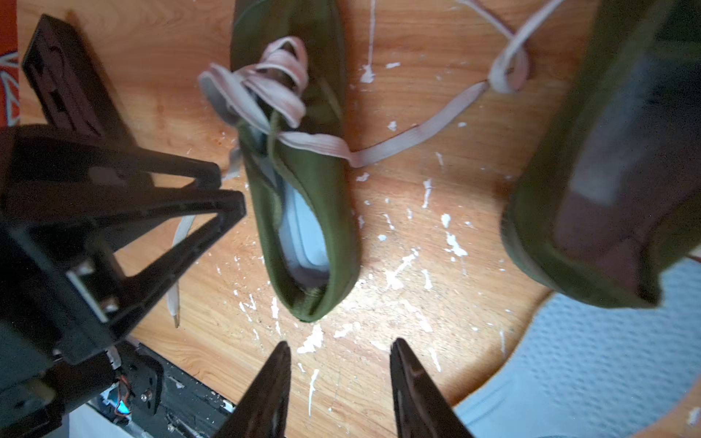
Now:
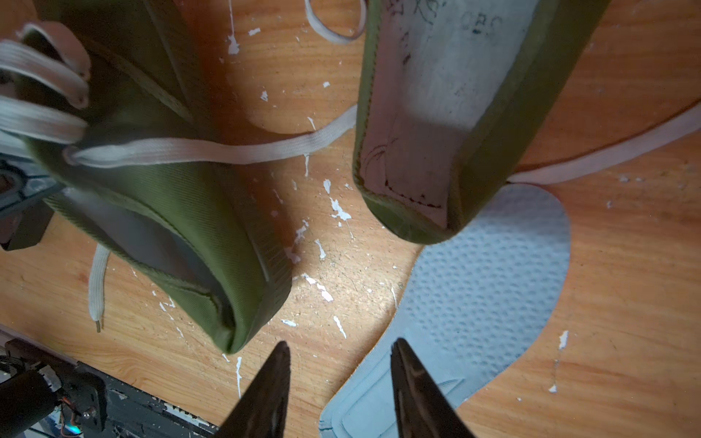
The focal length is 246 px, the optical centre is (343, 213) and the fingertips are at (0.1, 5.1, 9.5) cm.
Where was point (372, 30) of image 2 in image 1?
[601, 91]
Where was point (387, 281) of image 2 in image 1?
[497, 323]
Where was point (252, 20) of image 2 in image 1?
[392, 54]
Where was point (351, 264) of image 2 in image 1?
[459, 299]
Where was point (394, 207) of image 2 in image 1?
[584, 271]
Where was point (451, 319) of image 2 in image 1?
[567, 374]
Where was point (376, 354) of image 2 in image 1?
[480, 394]
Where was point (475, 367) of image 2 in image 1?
[591, 428]
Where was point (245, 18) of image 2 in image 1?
[385, 51]
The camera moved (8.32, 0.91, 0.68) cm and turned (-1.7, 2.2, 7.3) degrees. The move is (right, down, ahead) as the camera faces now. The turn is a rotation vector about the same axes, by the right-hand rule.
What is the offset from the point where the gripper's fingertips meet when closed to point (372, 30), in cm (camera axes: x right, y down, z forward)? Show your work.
Match in image 1: (601, 91)
Lens distortion: small
With the camera's turn undone = (601, 91) rotated by (1.7, -2.2, -7.3) degrees = (569, 56)
Disparity in x = 569 − 372 = 197 px
Pixels from centre = 569 − 343 = 226 px
Depth = (focal length × move right − pixels from centre × move ahead) ÷ disparity = (246 × 8.32 − 226 × 0.68) ÷ 197 = (2046.72 − 153.68) ÷ 197 = 1893.04 ÷ 197 = 9.6 cm
Right of the camera ≈ 1.2 cm
Down from the camera ≈ -6.7 cm
Offset = (right, down, depth) − fingertips = (1.2, -6.7, 9.6) − (0.1, 5.1, 9.5) = (1.1, -11.8, 0.1) cm
Between the fingers? no
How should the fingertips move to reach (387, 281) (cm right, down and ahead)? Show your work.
Match in image 1: (497, 323)
Lens distortion: small
With the camera's turn undone = (497, 323) rotated by (1.7, -2.2, -7.3) degrees = (494, 293)
Disparity in x = 494 − 387 = 107 px
Pixels from centre = 494 − 343 = 151 px
Depth = (focal length × move right − pixels from centre × move ahead) ÷ disparity = (246 × 8.32 − 151 × 0.68) ÷ 107 = (2046.72 − 102.68) ÷ 107 = 1944.04 ÷ 107 = 18.2 cm
Right of the camera ≈ 3.3 cm
Down from the camera ≈ 4.7 cm
Offset = (right, down, depth) − fingertips = (3.3, 4.7, 18.2) − (0.1, 5.1, 9.5) = (3.2, -0.4, 8.7) cm
Between the fingers? no
